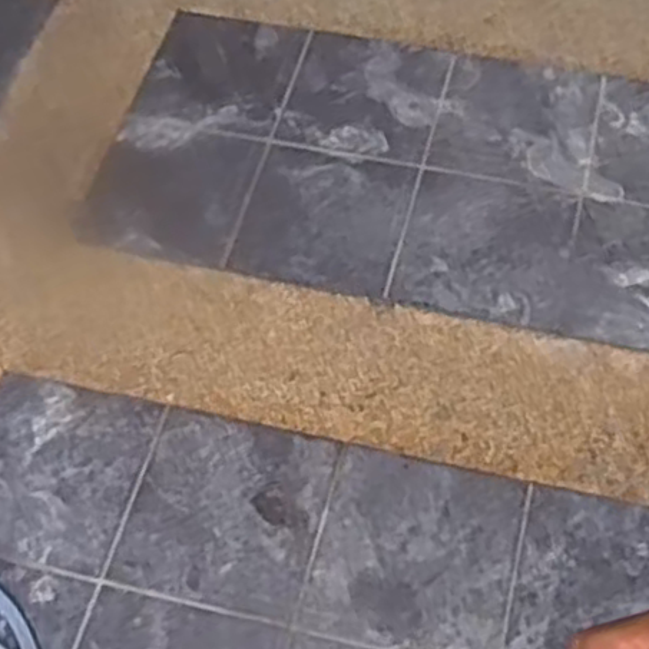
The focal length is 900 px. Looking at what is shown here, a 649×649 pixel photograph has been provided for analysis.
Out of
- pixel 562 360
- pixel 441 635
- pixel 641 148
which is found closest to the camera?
pixel 441 635

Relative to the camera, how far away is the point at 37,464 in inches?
57.84

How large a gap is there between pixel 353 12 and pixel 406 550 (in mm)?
1120

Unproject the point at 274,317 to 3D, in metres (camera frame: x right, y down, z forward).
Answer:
(-0.081, -0.011, 1.564)

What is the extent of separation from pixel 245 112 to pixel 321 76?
170 mm

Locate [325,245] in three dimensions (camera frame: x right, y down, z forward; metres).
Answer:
(0.008, -0.139, 1.616)

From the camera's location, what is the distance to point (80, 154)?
178.9 centimetres

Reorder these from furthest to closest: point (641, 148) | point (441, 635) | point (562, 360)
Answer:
point (641, 148) > point (562, 360) > point (441, 635)

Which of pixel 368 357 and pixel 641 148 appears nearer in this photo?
pixel 368 357

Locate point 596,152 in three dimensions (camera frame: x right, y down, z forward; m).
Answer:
(0.512, -0.321, 1.654)

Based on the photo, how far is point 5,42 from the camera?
1.935 metres

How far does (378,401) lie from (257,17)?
0.899 meters

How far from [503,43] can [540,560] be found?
3.461ft

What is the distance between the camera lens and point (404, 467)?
4.582ft

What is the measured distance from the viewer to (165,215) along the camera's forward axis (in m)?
1.692

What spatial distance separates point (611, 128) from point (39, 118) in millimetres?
1109

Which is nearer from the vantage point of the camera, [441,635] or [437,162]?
[441,635]

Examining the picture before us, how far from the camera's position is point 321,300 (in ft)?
5.134

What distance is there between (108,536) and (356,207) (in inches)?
27.96

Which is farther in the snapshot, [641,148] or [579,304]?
[641,148]

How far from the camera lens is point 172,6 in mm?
1933

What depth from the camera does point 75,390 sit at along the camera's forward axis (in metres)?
1.535

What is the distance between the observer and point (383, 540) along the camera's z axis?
1348 millimetres
